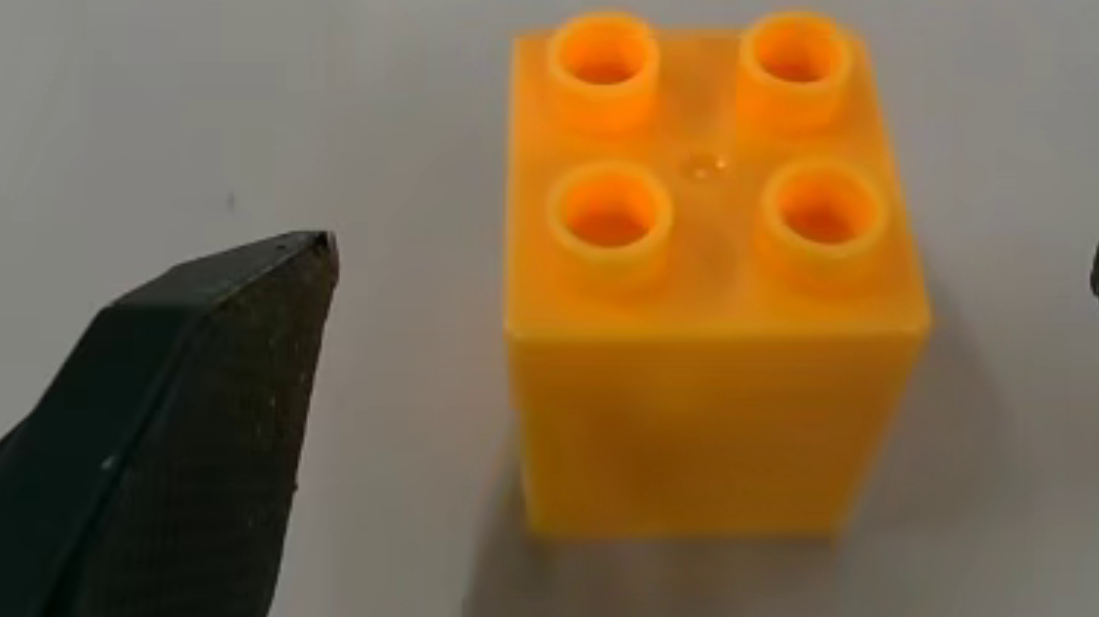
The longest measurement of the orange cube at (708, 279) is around 5.0 cm.
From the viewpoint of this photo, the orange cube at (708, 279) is 9.3 cm away.
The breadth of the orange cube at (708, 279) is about 3.3 cm.
